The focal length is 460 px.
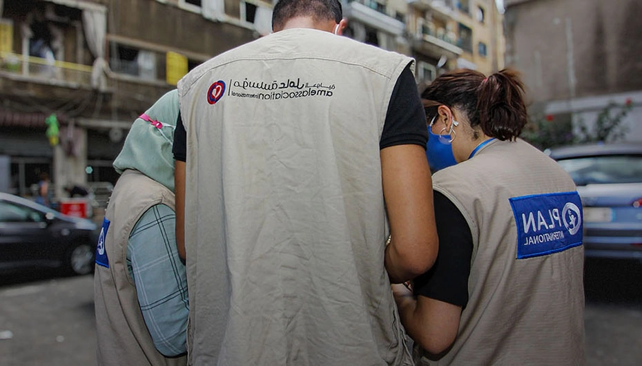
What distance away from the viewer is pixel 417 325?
122 cm

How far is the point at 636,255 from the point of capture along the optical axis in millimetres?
4762

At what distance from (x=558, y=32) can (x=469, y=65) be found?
61.0 feet

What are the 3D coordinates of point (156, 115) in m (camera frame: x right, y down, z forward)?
(-0.56, -0.23, 1.56)

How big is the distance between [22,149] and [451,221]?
14862mm

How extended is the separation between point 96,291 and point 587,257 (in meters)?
5.09

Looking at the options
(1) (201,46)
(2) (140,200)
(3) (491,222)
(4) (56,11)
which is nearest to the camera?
(3) (491,222)

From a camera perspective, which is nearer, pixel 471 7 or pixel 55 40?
pixel 55 40

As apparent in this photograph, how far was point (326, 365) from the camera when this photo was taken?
106cm

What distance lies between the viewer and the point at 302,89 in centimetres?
108

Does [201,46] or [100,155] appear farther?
[100,155]

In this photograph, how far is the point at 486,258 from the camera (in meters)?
1.22

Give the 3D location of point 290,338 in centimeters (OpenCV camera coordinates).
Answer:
(-7, 36, 108)

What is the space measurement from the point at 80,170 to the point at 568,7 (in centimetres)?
1607

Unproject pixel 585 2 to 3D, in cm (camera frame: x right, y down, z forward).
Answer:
(840, -574, 1470)

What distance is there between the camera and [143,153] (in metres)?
1.52

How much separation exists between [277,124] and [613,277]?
6448 mm

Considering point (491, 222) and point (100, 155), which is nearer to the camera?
point (491, 222)

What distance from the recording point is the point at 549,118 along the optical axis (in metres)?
10.7

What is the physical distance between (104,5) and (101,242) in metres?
9.06

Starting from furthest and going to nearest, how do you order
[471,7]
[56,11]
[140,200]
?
[471,7] → [56,11] → [140,200]

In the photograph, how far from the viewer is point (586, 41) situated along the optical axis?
14648 mm

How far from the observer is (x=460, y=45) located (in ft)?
108
